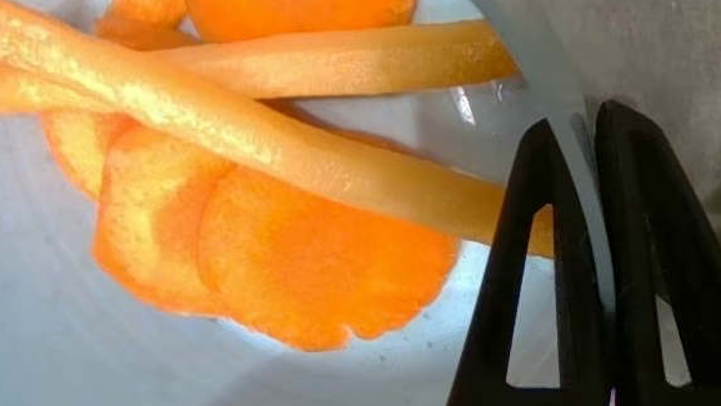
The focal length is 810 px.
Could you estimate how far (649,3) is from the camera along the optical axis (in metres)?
0.701

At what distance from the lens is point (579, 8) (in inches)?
28.48

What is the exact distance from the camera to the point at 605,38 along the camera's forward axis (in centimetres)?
72.7

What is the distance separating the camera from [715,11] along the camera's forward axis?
2.237 ft
